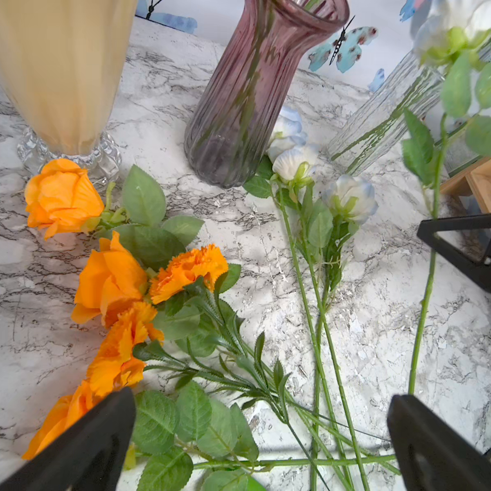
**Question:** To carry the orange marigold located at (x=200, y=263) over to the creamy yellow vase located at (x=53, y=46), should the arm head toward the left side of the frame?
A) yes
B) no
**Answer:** A)

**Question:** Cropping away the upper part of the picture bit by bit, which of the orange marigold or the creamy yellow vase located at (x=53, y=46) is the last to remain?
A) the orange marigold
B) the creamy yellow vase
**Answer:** A)

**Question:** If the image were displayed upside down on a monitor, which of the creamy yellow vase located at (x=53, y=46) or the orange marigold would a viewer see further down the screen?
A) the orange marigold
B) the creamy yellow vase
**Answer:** B)

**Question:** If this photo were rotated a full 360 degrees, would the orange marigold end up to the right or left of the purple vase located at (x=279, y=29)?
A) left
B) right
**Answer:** A)

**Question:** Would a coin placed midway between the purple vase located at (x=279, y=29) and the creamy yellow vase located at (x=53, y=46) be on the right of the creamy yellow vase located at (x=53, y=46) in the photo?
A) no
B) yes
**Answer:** B)

